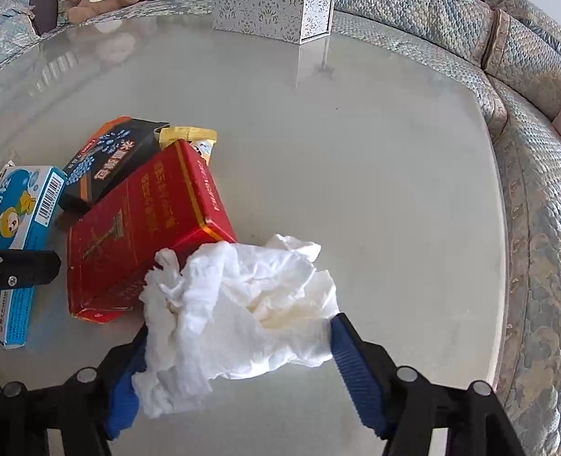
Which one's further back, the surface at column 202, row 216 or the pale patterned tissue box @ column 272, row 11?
The pale patterned tissue box @ column 272, row 11, I'd say.
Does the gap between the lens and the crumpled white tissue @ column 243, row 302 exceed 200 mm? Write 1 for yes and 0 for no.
0
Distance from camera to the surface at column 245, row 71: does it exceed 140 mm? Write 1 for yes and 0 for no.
1
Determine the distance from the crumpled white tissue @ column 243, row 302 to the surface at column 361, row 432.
The distance is about 90 mm.
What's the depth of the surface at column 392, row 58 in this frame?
406 mm or so.
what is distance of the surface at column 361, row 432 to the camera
The depth is 106 mm.
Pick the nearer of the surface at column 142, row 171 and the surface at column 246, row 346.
The surface at column 246, row 346 is nearer the lens.
